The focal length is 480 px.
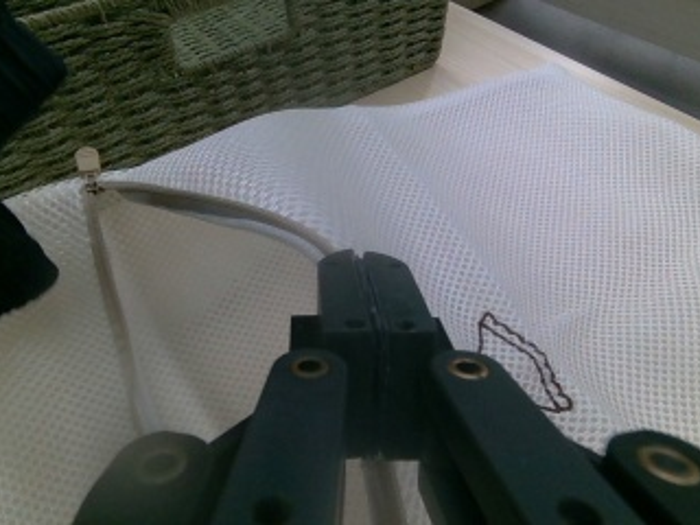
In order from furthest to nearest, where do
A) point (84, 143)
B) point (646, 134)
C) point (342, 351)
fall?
1. point (646, 134)
2. point (84, 143)
3. point (342, 351)

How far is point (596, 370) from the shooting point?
0.772 ft

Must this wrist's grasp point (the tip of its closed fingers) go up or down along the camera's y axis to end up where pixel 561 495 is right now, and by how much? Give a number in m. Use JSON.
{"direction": "down", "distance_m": 0.017}

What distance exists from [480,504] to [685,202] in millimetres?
319

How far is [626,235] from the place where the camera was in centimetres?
28.8

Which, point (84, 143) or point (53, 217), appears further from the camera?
point (84, 143)

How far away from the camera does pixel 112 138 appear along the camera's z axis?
0.276 metres

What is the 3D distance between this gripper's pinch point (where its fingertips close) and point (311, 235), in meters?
0.046

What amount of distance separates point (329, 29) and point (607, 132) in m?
0.205

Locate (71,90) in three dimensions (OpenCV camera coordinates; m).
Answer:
(-0.153, -0.094, 0.249)

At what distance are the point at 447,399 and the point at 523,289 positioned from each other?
0.214 m

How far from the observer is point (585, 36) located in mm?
1043

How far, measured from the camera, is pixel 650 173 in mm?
318

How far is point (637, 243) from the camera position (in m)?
0.283

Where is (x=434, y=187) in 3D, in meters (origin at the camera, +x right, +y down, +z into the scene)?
(0.053, -0.048, 0.310)

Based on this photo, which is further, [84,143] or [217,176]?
[84,143]

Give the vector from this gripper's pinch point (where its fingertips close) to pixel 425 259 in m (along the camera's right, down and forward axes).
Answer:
(0.029, -0.008, 0.080)

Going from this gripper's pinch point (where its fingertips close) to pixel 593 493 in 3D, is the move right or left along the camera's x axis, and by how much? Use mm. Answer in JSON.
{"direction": "right", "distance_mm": 24}

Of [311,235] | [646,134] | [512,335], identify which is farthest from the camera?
[646,134]

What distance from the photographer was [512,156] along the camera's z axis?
0.328 metres

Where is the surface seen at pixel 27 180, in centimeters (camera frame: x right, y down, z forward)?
(-18.6, -4.7, 26.0)

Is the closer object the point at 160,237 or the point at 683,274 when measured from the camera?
the point at 160,237

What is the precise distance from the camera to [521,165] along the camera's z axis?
0.323 metres

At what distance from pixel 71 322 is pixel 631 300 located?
0.870 feet

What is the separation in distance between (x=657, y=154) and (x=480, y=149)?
4.52 inches

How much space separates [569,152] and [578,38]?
0.898 metres

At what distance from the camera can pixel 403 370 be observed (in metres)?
0.081
